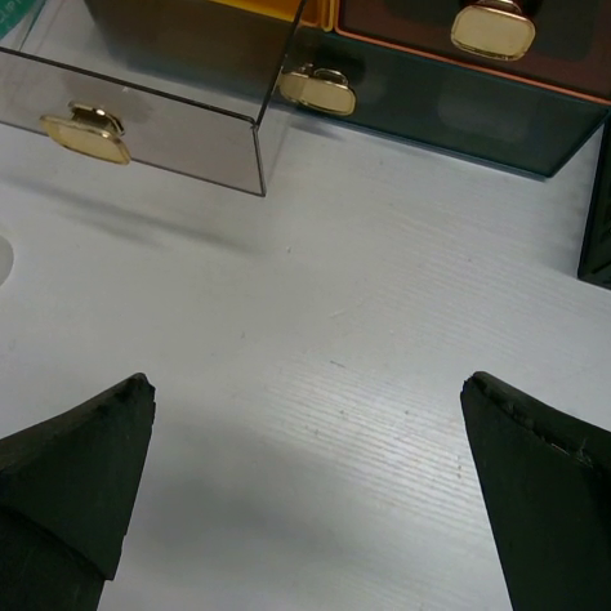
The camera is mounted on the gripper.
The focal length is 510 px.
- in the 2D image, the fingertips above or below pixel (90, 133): below
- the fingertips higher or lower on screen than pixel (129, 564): higher
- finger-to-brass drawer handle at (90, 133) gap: 15.1 centimetres
